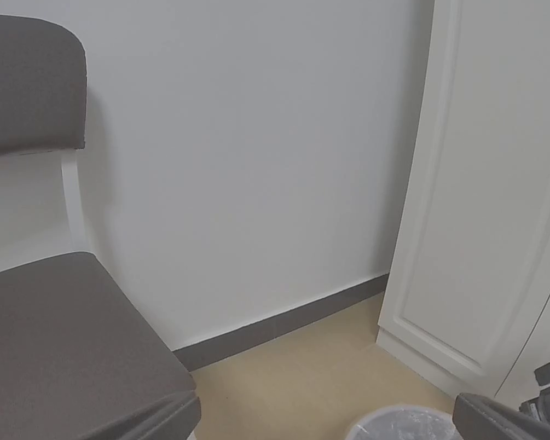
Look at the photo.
Input: Is the camera more than 300 millimeters away from the surface at (134, 103)? True or false?
Output: True
Input: which is nearer, the surface at (82, 288) or the surface at (290, 119)
Output: The surface at (82, 288)
Input: Judging from the image, how far is the surface at (290, 119) from the surface at (258, 215)?
Output: 247 millimeters
Input: Camera distance of the surface at (258, 215)?
Output: 713 millimeters
